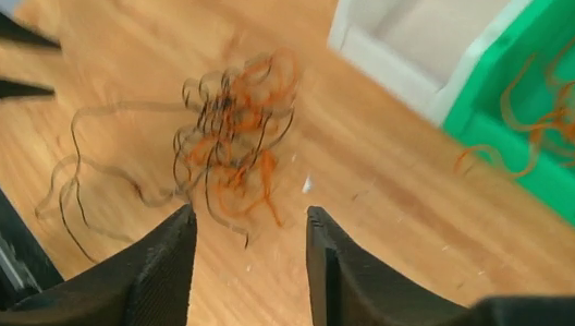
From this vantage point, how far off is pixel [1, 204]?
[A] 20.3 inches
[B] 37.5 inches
A

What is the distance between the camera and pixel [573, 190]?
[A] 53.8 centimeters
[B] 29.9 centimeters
B

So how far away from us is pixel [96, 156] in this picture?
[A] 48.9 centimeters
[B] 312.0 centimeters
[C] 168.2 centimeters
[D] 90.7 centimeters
A

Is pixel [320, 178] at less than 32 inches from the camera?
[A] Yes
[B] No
A

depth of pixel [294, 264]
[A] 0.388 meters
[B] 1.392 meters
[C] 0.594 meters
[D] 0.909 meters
A

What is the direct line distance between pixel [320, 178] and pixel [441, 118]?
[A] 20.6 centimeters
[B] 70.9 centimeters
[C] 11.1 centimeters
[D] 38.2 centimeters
C

